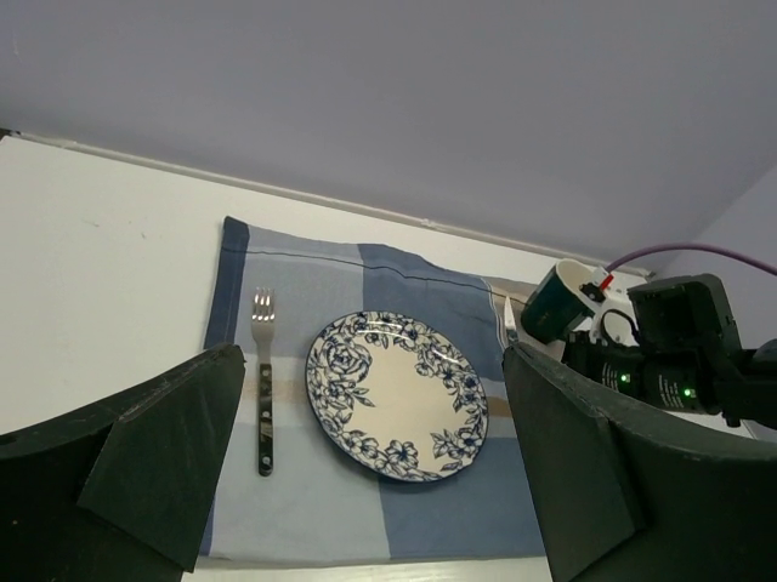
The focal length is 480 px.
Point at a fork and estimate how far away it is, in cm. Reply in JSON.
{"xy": [262, 320], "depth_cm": 53.3}
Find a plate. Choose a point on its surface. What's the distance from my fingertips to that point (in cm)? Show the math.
Where the fingertips would meet: at (373, 349), depth ≈ 14.9 cm
Plate: at (397, 397), depth ≈ 53.2 cm
Forward = object depth − fingertip depth = 53.2 − 14.9 = 38.3 cm
Right of the fingertips ≈ 1.2 cm
Down from the fingertips ≈ 9.5 cm
Distance = √(forward² + right² + down²) = √(38.3² + 1.2² + 9.5²) = 39.5 cm
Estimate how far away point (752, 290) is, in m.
0.842
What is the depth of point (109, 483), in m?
0.081
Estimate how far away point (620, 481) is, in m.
0.075
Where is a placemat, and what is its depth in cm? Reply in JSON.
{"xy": [324, 509], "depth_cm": 42.3}
